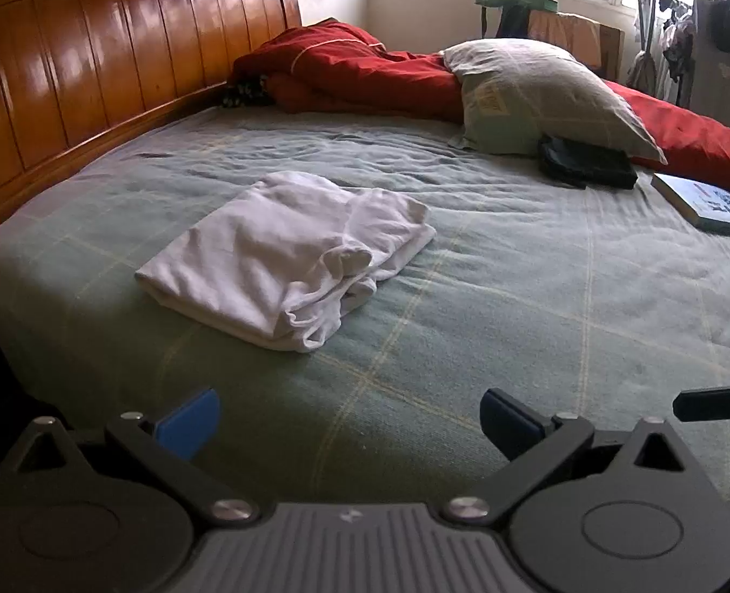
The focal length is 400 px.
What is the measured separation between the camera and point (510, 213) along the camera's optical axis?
0.517 metres

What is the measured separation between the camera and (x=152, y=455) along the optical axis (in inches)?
2.81

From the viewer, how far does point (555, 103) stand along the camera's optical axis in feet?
2.229

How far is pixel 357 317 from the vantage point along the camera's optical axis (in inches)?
13.46

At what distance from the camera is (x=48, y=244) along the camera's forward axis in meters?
0.451

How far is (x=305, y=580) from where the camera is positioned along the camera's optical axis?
0.044 m

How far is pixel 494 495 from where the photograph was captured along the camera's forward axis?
63mm

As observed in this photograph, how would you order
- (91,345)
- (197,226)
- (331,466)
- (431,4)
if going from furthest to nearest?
(431,4)
(197,226)
(91,345)
(331,466)

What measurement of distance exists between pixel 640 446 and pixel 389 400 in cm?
22.3

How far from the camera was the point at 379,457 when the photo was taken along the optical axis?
0.255m

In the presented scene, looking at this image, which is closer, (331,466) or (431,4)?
(331,466)

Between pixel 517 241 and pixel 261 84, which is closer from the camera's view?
pixel 517 241

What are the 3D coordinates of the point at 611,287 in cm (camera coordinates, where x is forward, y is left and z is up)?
(38.5, -27.2, 1.0)

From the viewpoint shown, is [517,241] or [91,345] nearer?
[91,345]

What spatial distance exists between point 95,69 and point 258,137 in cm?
45.5

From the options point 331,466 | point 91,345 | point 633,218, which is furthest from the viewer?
point 633,218

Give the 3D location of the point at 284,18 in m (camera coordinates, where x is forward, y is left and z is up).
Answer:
(1.262, 0.299, 1.069)

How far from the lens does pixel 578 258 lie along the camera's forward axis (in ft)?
1.407

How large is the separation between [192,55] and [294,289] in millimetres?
1011

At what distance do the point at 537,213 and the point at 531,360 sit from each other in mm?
289

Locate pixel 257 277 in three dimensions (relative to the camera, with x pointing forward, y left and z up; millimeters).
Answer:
(357, 97, 17)

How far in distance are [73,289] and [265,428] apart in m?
0.297

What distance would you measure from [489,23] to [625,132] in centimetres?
149.2
